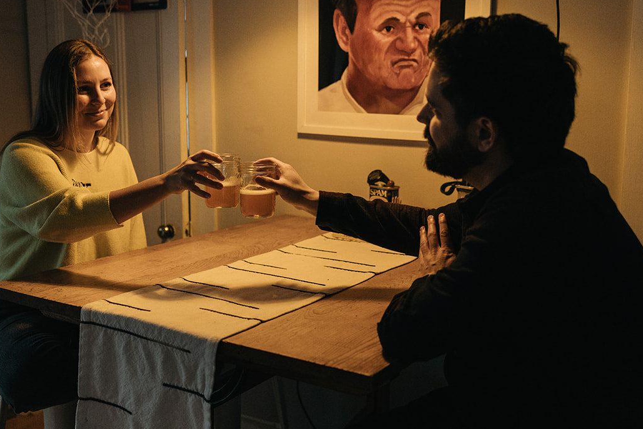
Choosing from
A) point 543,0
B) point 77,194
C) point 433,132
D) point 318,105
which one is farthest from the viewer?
point 318,105

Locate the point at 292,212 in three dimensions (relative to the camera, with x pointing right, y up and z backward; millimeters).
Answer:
(-114, 6, -2685)

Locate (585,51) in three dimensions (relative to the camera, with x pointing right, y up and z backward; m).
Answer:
(0.79, 0.49, -2.14)

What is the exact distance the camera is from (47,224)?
72.0 inches

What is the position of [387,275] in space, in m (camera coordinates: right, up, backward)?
(0.17, -0.16, -1.82)

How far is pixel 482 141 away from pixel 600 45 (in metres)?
0.98

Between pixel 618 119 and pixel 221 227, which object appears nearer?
pixel 618 119

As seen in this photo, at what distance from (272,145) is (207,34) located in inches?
20.3

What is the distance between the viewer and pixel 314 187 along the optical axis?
8.69 feet

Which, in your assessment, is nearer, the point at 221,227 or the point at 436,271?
the point at 436,271

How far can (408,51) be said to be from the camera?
2.37 metres

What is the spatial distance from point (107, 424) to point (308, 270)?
24.6 inches

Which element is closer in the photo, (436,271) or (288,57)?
(436,271)

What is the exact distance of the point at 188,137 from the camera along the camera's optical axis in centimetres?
284

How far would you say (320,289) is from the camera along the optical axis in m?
1.65

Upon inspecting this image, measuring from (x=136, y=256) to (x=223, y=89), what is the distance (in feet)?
3.28

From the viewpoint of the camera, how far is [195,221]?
287 centimetres

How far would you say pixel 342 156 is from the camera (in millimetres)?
2560

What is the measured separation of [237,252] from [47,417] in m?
0.68

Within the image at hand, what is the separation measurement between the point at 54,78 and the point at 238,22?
85 cm

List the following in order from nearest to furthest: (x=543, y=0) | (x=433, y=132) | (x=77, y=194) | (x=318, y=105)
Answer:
1. (x=433, y=132)
2. (x=77, y=194)
3. (x=543, y=0)
4. (x=318, y=105)

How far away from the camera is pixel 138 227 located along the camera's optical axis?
2.32m

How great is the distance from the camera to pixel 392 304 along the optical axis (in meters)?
1.33
